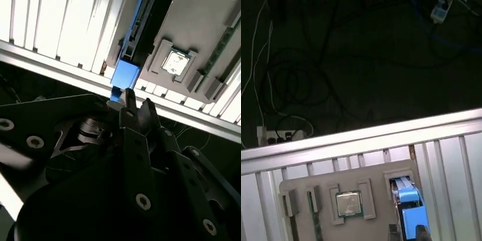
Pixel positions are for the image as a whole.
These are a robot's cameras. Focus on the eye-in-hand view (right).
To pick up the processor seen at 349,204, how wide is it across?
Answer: About 3.6cm.
